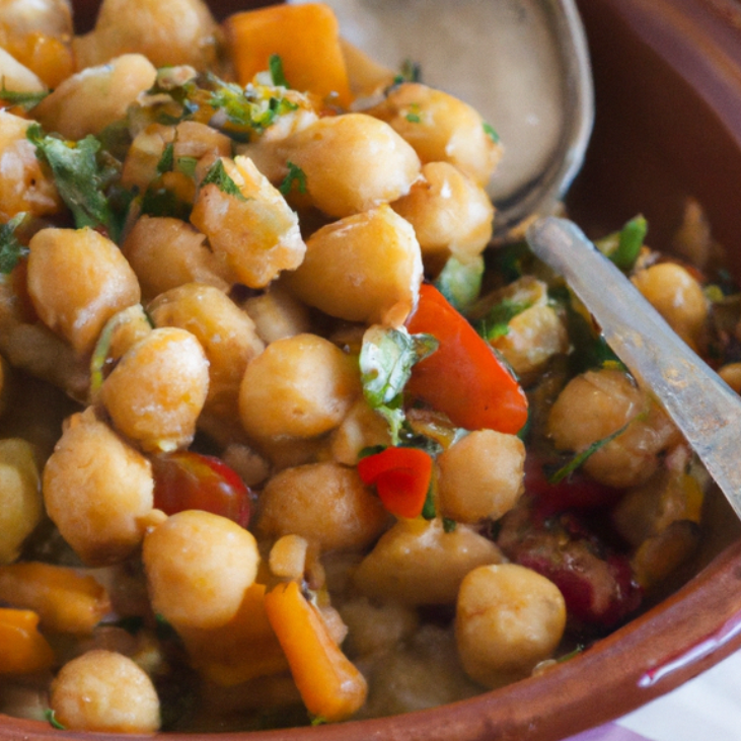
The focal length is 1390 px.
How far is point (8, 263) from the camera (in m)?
0.126
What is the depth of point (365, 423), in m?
0.122
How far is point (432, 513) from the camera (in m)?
0.122
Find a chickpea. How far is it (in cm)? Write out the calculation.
Location: (97, 491)
Opposite edges: (80, 415), (113, 564)
Apparent size = sqrt((113 - 80)^2 + (564 - 415)^2) = 153 px
True size ≈ 1.3 cm
Distance from the camera = focal length * true size / apparent size = 1390 * 1.3 / 153 = 11.8 cm
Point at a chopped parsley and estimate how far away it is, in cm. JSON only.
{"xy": [391, 371], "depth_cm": 12.1}
